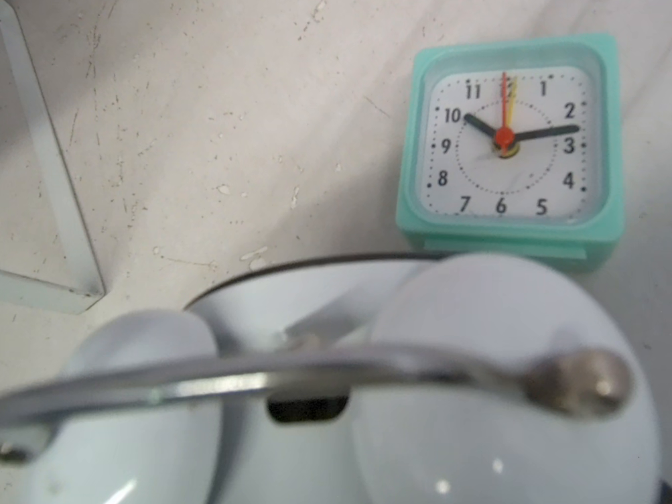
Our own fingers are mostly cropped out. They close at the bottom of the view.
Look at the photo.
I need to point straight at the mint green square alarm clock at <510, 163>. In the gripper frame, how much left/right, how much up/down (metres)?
right by 0.041 metres / up by 0.041 metres

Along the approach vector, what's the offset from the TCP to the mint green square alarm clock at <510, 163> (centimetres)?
6.2 centimetres

